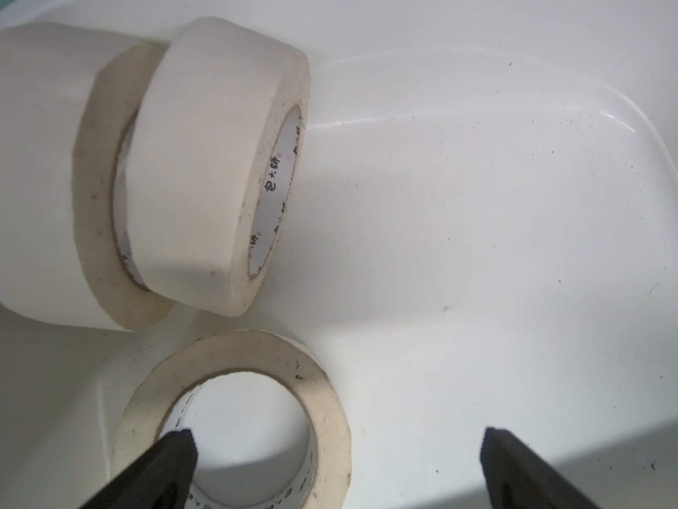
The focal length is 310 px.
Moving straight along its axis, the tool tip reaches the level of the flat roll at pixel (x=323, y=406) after 0.052 m.
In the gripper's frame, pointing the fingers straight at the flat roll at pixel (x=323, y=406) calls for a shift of 0.005 m left and 0.045 m down.
